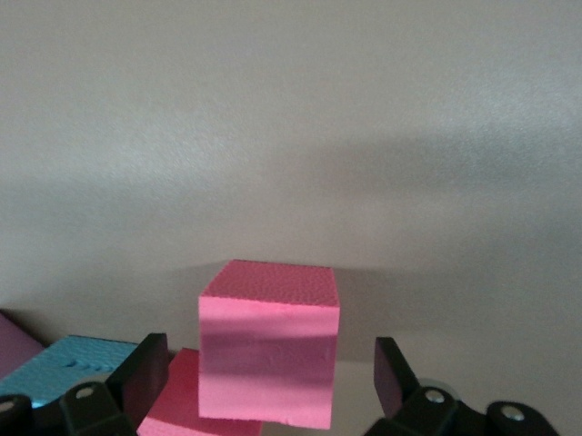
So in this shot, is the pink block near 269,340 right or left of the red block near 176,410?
right
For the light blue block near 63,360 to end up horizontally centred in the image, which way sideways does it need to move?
right
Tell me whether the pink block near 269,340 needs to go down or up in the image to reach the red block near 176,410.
down
